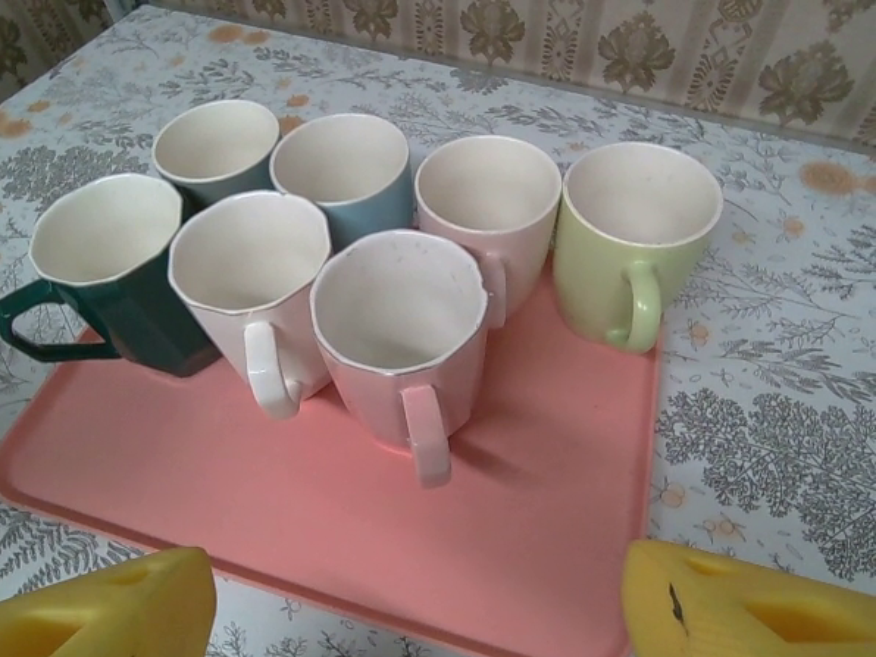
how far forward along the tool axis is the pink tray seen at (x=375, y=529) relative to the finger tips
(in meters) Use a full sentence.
For the fingertips to be even with the pink tray seen at (x=375, y=529), the arm must advance 0.176 meters.
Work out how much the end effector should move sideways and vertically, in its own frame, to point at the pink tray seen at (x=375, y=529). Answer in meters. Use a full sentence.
It's 0.019 meters left and 0.150 meters down in the gripper's frame.
